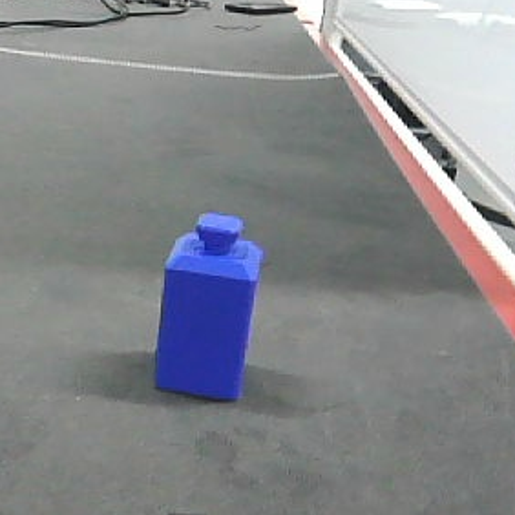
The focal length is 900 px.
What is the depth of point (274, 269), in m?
0.655
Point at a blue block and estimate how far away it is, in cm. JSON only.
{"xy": [210, 269], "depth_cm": 44.7}
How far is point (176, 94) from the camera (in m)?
1.135
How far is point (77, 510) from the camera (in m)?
0.386
